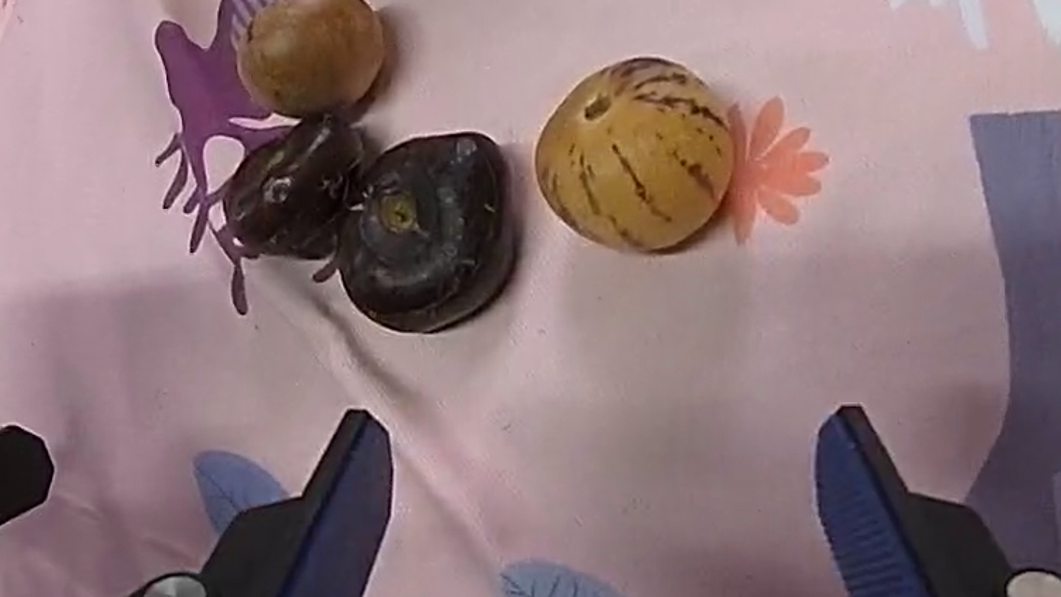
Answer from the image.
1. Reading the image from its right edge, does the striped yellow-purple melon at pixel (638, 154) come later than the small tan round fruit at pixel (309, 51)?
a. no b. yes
a
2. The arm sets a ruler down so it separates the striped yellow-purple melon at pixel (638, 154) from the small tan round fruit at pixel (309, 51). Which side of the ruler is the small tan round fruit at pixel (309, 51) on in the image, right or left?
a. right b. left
b
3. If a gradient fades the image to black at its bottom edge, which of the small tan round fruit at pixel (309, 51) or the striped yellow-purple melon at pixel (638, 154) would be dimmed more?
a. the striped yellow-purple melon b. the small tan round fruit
a
